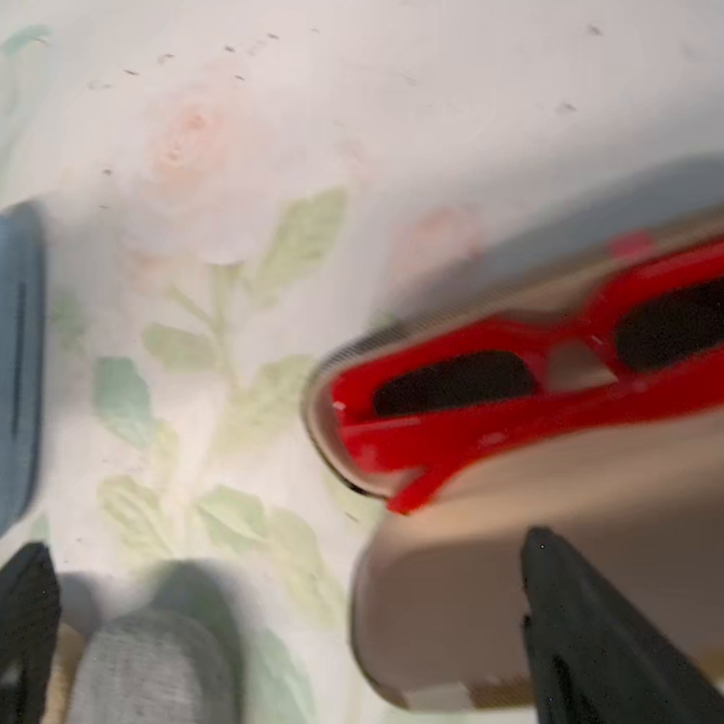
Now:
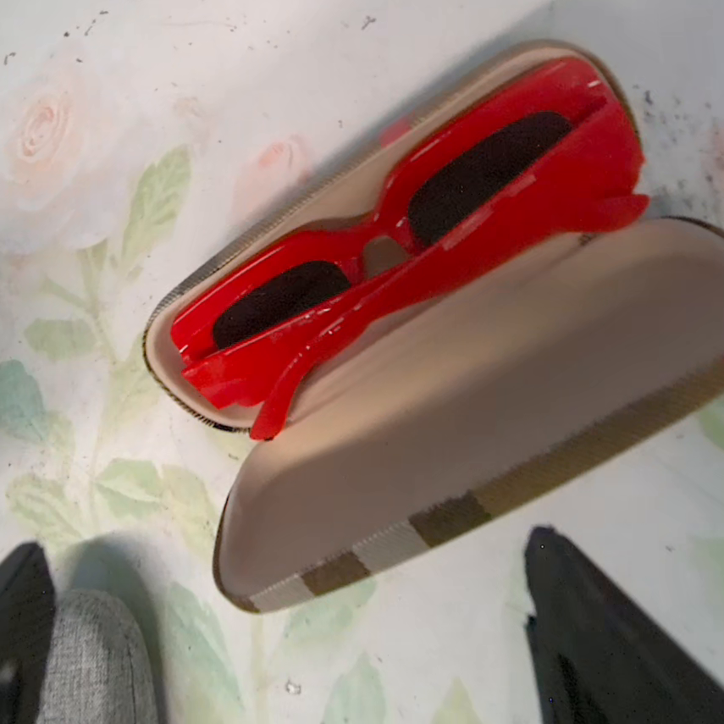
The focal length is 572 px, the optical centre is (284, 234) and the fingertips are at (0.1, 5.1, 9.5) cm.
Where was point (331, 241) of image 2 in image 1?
[521, 334]
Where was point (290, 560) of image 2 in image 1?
[442, 661]
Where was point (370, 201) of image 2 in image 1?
[573, 304]
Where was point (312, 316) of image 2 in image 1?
[493, 408]
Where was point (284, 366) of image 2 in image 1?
[448, 449]
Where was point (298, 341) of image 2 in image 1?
[470, 429]
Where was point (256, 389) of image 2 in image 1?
[408, 464]
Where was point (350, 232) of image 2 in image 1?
[542, 329]
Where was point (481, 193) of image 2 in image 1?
[709, 327]
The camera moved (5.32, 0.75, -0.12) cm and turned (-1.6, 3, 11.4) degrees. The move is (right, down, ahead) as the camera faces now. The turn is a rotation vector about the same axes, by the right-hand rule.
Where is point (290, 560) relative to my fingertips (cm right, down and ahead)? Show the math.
Match in image 1: (442, 661)
Lens distortion: small
Corrected for the turn = (442, 661) rotated by (1.6, -3, -11.4) degrees = (484, 595)
Shift in x = 484 - 290 = 194 px
Pixels from centre = 484 - 284 = 200 px
Depth = (focal length * move right - pixels from centre * move ahead) / shift = (572 * 5.32 - 200 * (-0.12)) / 194 = (3043.04 - (-24)) / 194 = 3067.04 / 194 = 15.8 cm
Right of the camera ≈ 0.2 cm
Down from the camera ≈ 8.4 cm
Offset = (right, down, depth) - fingertips = (0.2, 8.4, 15.8) - (0.1, 5.1, 9.5) = (0.1, 3.3, 6.3) cm
If I closed now, would that point be between the fingertips? no
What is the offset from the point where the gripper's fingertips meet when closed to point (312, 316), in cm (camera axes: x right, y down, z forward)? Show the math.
Match in image 1: (493, 408)
Lens distortion: small
Corrected for the turn = (493, 408) rotated by (1.6, -3, -11.4) degrees = (486, 347)
Shift in x = 486 - 312 = 174 px
Pixels from centre = 486 - 284 = 202 px
Depth = (focal length * move right - pixels from centre * move ahead) / shift = (572 * 5.32 - 202 * (-0.12)) / 174 = (3043.04 - (-24.24)) / 174 = 3067.28 / 174 = 17.6 cm
Right of the camera ≈ 0.9 cm
Down from the camera ≈ 2.3 cm
Offset = (right, down, depth) - fingertips = (0.9, 2.3, 17.6) - (0.1, 5.1, 9.5) = (0.8, -2.8, 8.1) cm
If I closed now, would that point be between the fingertips? no
